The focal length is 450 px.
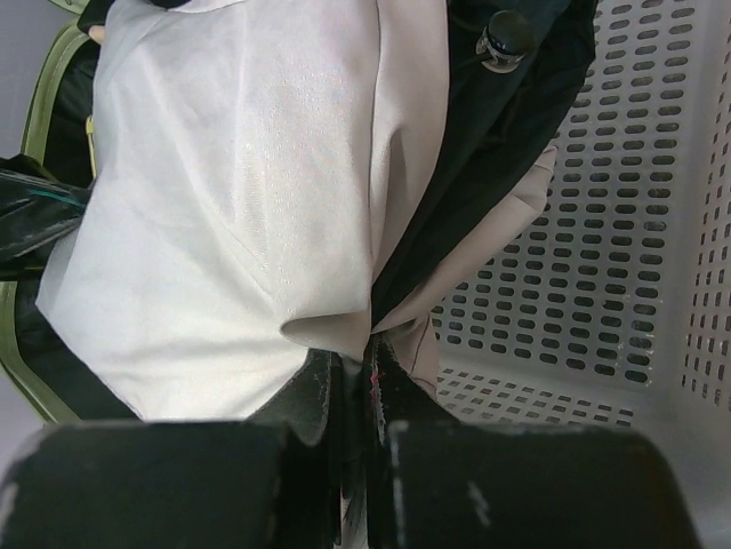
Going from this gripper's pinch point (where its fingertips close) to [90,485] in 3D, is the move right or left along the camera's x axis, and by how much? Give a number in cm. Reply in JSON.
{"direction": "left", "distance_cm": 1.7}

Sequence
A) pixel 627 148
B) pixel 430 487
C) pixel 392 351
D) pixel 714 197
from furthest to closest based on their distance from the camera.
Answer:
pixel 627 148 → pixel 714 197 → pixel 392 351 → pixel 430 487

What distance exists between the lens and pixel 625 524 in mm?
30

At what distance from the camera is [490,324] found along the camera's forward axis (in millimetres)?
305

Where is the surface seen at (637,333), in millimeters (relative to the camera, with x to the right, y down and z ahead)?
(158, 33, 256)

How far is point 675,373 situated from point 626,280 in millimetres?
56

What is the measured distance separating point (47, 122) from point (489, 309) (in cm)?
55.9

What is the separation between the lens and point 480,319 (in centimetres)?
31.0

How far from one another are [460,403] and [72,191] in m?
0.287

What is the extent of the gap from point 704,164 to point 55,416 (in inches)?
21.65

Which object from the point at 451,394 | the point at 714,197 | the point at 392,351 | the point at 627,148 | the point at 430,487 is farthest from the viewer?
the point at 451,394

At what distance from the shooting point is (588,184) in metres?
0.278

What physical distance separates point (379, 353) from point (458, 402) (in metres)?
0.217

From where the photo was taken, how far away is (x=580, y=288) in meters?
0.277

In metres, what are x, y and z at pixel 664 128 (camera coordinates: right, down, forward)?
(0.177, -0.086, 0.259)

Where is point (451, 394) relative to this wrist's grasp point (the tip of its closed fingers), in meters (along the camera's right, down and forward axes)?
(0.064, 0.063, 0.166)

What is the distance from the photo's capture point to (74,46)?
50.6cm

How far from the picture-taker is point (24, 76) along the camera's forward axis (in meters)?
0.557

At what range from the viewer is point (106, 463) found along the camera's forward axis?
1.25 inches

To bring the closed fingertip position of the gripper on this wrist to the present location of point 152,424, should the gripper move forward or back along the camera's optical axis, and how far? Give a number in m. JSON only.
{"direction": "back", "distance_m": 0.115}

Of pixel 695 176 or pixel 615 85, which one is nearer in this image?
pixel 695 176

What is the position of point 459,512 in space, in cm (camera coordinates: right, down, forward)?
(0.6, 1.6, 3.0)

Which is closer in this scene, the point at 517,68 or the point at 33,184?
the point at 517,68

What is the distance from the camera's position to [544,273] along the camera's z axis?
0.946 feet

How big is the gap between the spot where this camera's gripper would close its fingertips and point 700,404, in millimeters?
195

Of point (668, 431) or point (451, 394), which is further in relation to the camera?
point (451, 394)

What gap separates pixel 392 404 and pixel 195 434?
0.182ft
